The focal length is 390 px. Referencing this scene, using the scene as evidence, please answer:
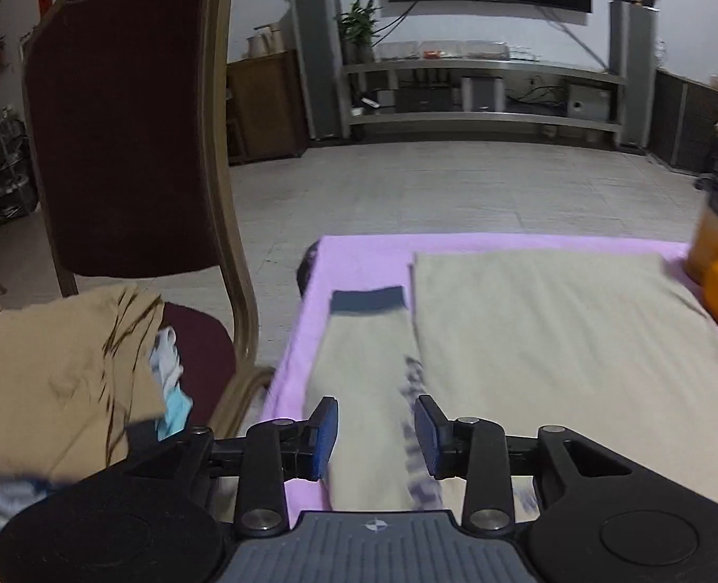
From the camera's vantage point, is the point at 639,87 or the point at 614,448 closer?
the point at 614,448

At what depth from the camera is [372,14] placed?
1.903m

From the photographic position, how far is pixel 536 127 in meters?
2.052

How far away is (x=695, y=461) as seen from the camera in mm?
237

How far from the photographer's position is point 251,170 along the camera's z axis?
2150mm

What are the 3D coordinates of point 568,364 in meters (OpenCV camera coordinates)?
(0.217, 0.073, 0.358)

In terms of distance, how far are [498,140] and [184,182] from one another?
7.016ft

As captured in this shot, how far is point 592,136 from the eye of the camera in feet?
6.609

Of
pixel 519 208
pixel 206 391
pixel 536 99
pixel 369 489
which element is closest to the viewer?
pixel 369 489

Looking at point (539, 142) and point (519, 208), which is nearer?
point (519, 208)

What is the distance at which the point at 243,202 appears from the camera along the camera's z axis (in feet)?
5.886

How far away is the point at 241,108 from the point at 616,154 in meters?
2.252

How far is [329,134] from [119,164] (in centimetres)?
201.6

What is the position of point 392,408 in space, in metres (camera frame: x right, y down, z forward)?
(0.030, 0.106, 0.343)

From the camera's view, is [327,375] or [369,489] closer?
[369,489]

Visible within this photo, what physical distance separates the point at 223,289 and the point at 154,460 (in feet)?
4.102

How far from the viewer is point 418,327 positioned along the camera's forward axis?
0.436 metres

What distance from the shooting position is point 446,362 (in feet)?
1.273

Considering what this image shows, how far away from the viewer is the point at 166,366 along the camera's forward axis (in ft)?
1.082

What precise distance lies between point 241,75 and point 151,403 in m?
2.149

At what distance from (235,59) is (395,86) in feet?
3.388

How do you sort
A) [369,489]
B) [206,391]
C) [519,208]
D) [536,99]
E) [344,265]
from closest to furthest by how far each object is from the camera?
[369,489], [206,391], [344,265], [519,208], [536,99]

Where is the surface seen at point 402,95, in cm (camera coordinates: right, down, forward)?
(24.1, -116.1, 209.6)
